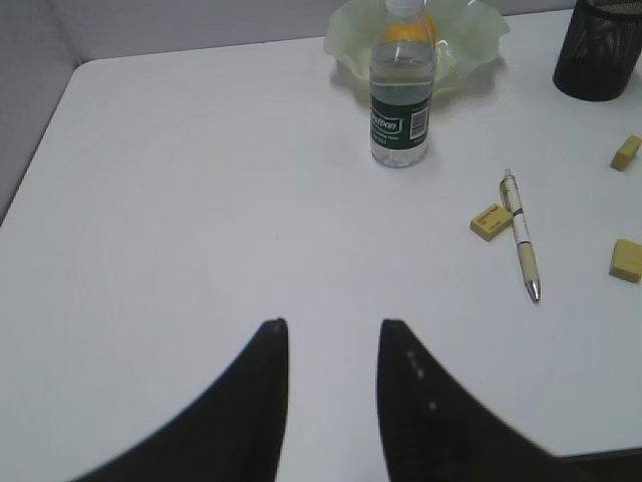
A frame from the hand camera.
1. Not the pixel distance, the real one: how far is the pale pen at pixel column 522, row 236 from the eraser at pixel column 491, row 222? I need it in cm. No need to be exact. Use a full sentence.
Measured point to point, the pale pen at pixel column 522, row 236 and the eraser at pixel column 491, row 222 are 3 cm apart.
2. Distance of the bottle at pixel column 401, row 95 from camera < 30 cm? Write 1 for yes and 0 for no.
0
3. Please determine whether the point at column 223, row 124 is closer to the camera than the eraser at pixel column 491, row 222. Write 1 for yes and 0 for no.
0
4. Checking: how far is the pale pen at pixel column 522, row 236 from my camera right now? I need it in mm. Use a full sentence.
Along the camera's viewing axis, the pale pen at pixel column 522, row 236 is 433 mm out.
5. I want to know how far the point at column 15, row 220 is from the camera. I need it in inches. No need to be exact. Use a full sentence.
The point at column 15, row 220 has a depth from the camera of 19 in.
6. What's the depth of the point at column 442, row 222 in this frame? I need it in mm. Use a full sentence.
The camera is separated from the point at column 442, row 222 by 452 mm.
